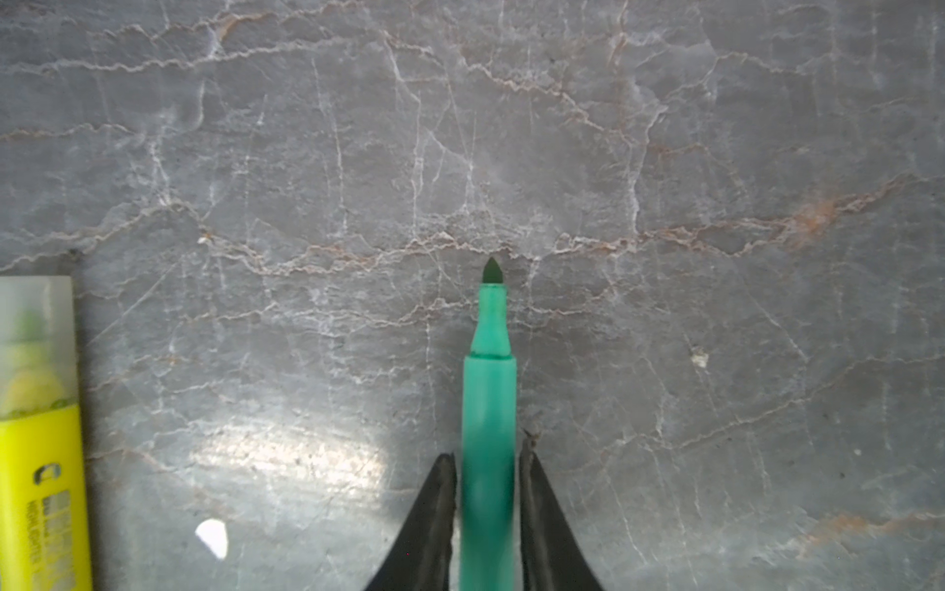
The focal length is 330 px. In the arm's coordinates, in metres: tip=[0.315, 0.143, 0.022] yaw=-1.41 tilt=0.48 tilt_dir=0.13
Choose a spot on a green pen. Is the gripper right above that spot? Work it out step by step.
Green pen: pixel (488, 409)
Going straight down, the gripper lands at: (480, 475)
Offset right in the picture: about 0.002 m
Offset up in the picture: about 0.020 m
Picture right, in the arm's axes = (cos(yaw), sin(yaw)) = (cos(-1.41), sin(-1.41)) = (0.160, -0.987)
Picture up, in the arm's axes = (-sin(yaw), cos(yaw)) = (0.987, 0.160)
Move = offset right * picture right + offset up * picture up = 0.002 * (0.160, -0.987) + 0.020 * (0.987, 0.160) = (0.020, 0.001) m
Goal = tip + move = (0.315, 0.143) + (0.020, 0.001) = (0.335, 0.144) m
Length of the move = sqrt(0.020^2 + 0.001^2) = 0.02002 m
Lined up (within 0.02 m)? 0.02002 >= 0.02, so no
